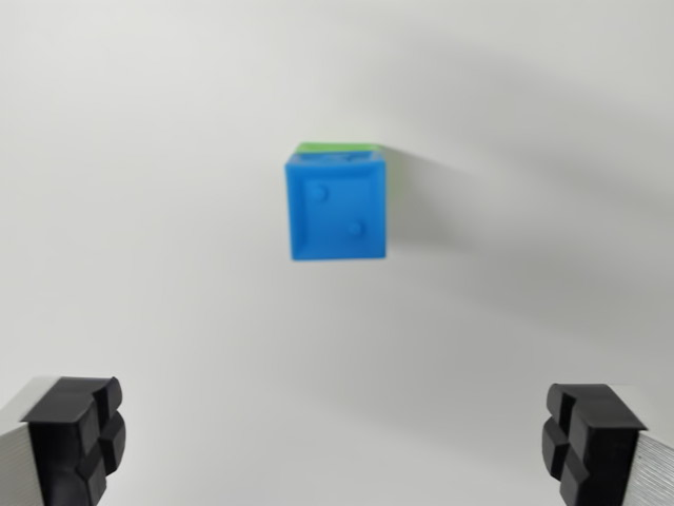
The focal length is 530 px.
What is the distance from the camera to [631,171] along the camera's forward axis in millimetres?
383

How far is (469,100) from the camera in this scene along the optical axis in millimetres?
369

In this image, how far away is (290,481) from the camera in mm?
458

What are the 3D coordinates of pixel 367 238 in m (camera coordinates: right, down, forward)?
(0.012, -0.009, 0.291)

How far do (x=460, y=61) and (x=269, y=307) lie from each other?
0.225 metres

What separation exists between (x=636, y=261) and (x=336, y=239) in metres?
0.249

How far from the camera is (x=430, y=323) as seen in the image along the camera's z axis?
1.365 ft

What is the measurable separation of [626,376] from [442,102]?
10.35 inches

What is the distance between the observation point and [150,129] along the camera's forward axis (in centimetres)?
37.5

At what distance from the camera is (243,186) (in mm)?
386

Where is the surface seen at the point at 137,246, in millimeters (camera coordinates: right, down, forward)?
(-154, -6, 399)

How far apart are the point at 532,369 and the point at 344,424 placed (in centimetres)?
15.8

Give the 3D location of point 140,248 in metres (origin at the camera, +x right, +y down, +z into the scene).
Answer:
(-0.152, -0.005, 0.399)

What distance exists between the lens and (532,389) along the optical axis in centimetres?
43.2

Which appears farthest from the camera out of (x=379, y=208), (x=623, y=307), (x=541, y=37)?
(x=623, y=307)

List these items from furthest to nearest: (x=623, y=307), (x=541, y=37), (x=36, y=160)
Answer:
(x=623, y=307), (x=36, y=160), (x=541, y=37)

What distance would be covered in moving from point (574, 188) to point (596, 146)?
3.2 cm

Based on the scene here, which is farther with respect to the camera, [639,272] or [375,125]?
[639,272]

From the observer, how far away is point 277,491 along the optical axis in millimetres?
461

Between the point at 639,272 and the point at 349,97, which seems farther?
the point at 639,272

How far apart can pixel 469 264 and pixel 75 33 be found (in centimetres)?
31.7

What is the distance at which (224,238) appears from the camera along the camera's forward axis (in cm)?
39.7

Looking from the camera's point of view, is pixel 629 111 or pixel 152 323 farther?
pixel 152 323
